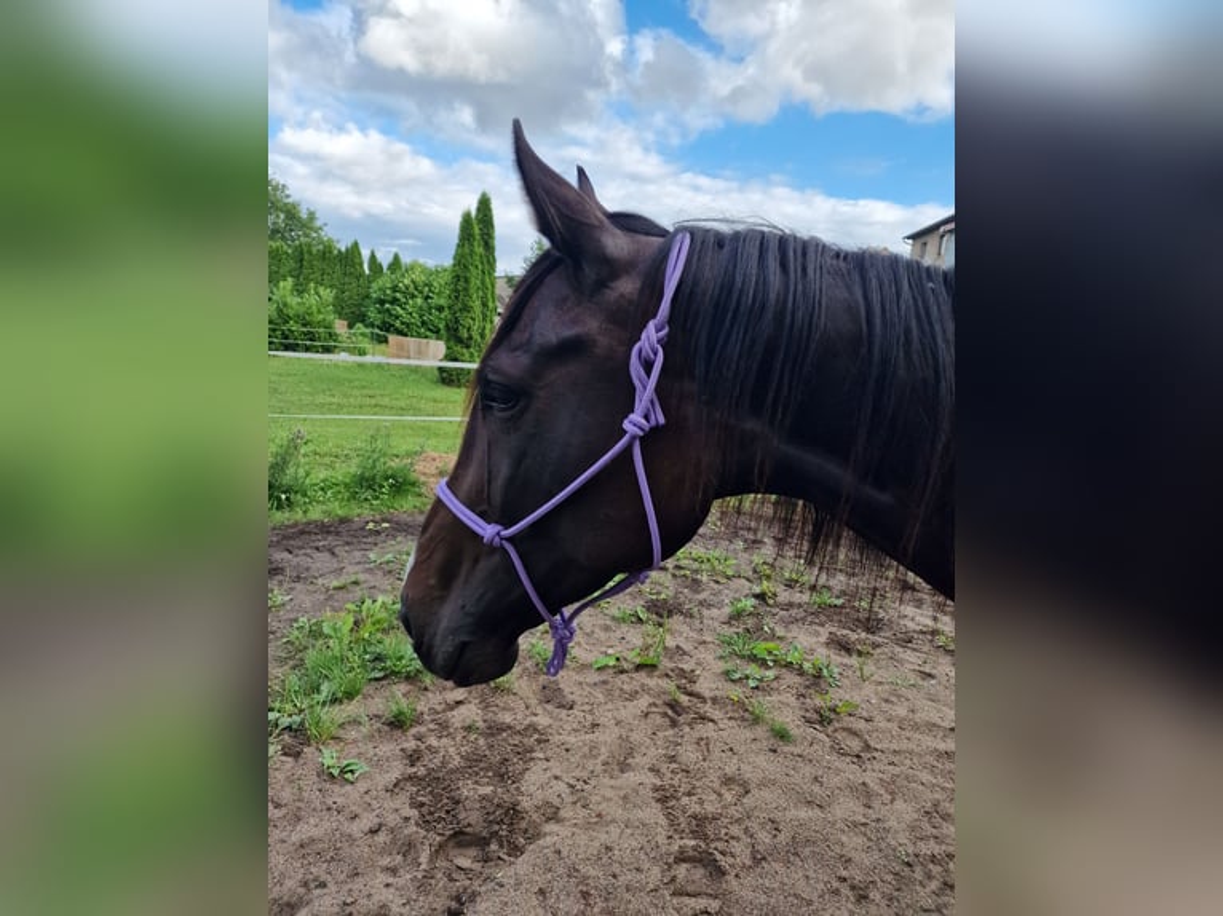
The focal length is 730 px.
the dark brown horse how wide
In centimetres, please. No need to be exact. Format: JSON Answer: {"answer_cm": 65}
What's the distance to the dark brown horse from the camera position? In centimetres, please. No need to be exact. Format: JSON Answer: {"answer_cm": 88}
